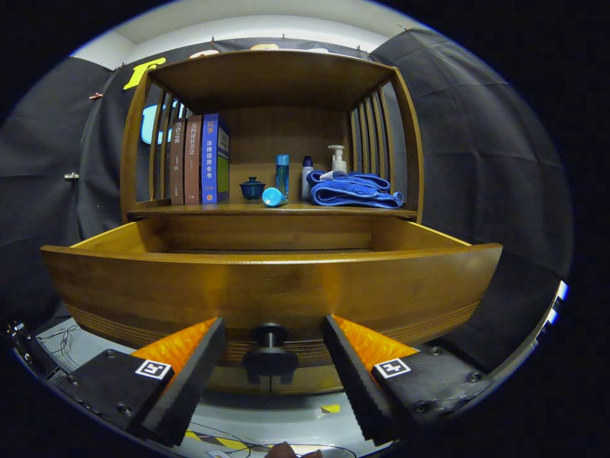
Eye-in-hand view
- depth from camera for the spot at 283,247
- 449mm.
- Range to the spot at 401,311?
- 160mm.
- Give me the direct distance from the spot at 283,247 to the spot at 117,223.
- 1032mm.
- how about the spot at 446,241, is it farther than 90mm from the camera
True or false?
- True.
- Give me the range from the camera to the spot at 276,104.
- 572mm.
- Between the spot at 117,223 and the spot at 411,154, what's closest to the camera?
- The spot at 411,154.
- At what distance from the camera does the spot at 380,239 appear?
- 434mm.
